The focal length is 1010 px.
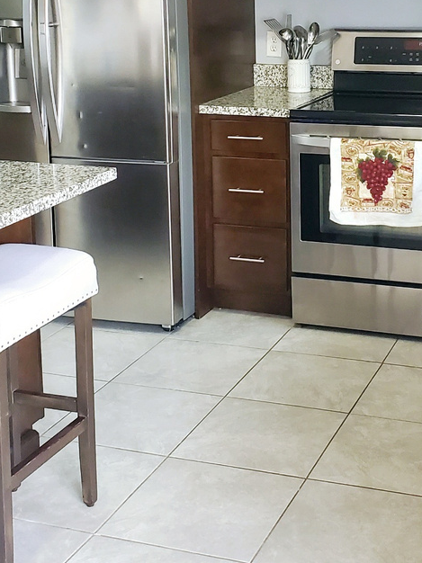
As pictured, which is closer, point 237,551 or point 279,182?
point 237,551

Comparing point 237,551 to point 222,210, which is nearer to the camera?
point 237,551

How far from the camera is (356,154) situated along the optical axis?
369cm

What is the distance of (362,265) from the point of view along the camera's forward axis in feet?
12.6

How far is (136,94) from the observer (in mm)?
3805

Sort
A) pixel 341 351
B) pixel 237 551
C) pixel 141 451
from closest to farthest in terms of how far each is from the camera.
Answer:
pixel 237 551
pixel 141 451
pixel 341 351

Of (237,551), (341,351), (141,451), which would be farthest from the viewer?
(341,351)

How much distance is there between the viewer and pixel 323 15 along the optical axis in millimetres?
4336

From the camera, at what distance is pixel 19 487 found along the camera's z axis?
2.87 m

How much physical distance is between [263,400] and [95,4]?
158 centimetres

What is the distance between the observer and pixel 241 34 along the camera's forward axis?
430 cm

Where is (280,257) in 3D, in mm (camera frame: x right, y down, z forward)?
(277, -96, 4060)

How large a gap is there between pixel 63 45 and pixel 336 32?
118 centimetres

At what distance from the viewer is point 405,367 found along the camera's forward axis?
3.65 metres

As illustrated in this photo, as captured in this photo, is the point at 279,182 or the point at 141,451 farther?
the point at 279,182

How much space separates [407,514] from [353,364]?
1040 millimetres

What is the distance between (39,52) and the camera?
3.86 meters

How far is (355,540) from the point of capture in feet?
8.60

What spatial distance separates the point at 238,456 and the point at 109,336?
45.5 inches

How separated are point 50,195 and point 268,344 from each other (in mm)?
1609

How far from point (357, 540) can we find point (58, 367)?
1545 millimetres

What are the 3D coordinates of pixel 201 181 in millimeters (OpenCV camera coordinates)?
(-40, -401, 4043)

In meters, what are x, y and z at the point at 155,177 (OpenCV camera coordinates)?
(-0.21, -0.40, 3.89)
